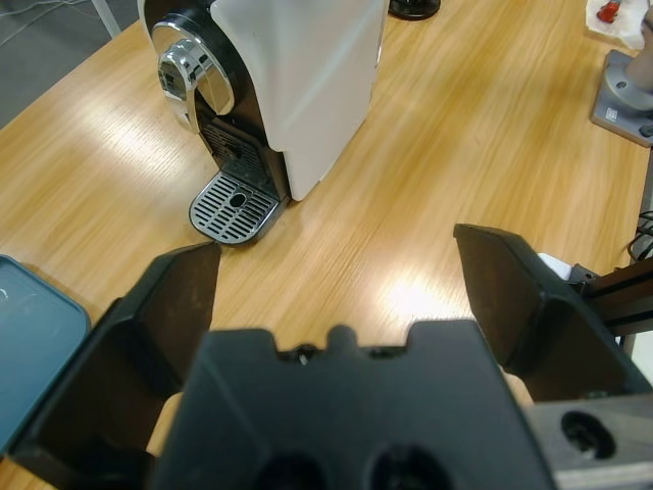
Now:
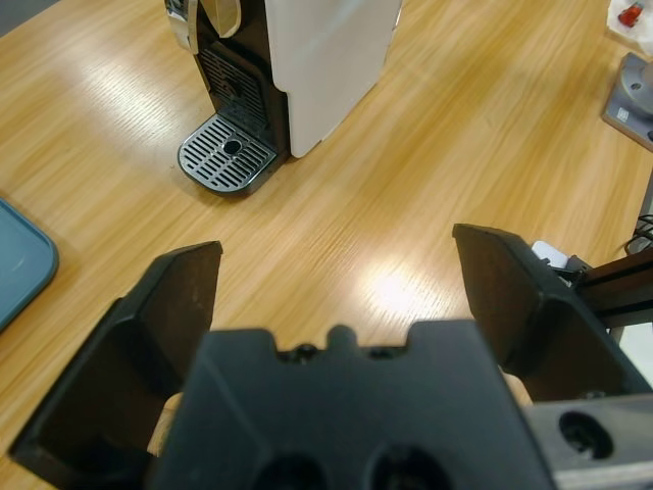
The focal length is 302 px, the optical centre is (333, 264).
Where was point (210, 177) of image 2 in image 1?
[220, 231]
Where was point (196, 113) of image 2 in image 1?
[202, 171]
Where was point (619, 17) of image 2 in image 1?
[598, 15]
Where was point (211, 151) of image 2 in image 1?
[219, 207]
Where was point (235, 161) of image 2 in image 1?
[241, 213]
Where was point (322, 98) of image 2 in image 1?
[316, 146]
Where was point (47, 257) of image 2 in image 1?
[80, 323]
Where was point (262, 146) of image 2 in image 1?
[265, 196]
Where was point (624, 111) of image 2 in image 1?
[613, 111]
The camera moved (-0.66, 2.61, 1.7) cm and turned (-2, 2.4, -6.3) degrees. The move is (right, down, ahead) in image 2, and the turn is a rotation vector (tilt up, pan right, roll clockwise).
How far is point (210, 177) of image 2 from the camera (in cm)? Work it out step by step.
Same point in image 1: (220, 231)
Lens distortion: small
With the camera's turn undone = (220, 231) rotated by (2, -2.4, 6.3) degrees = (210, 206)
Shift in y = 206 - 177 = 29 px
Pixels from centre = 206 - 264 = -58 px
Depth = (focal length · move down - pixels from centre · move ahead) / shift = (302 · 2.61 - (-58) · 1.7) / 29 = (788.22 - (-98.6)) / 29 = 886.82 / 29 = 30.6 cm
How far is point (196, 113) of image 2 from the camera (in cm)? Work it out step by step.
Same point in image 1: (202, 171)
Lens distortion: small
With the camera's turn undone = (202, 171) rotated by (2, -2.4, 6.3) degrees = (197, 142)
Shift in y = 142 - 113 = 29 px
Pixels from centre = 142 - 264 = -122 px
Depth = (focal length · move down - pixels from centre · move ahead) / shift = (302 · 2.61 - (-122) · 1.7) / 29 = (788.22 - (-207.4)) / 29 = 995.62 / 29 = 34.3 cm
